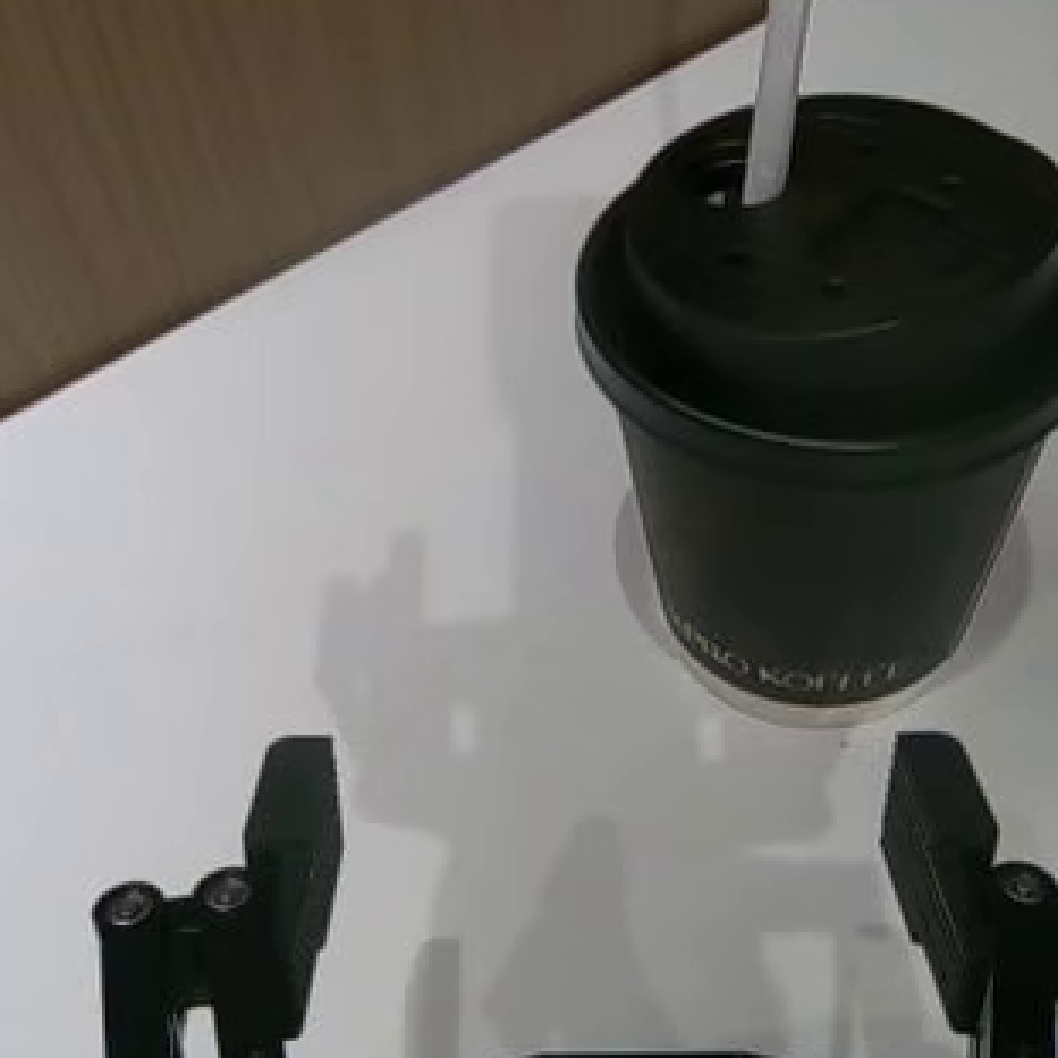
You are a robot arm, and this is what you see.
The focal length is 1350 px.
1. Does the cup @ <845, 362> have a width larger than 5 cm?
yes
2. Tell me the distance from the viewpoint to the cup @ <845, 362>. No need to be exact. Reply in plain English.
Along the camera's viewing axis, the cup @ <845, 362> is 21 cm out.
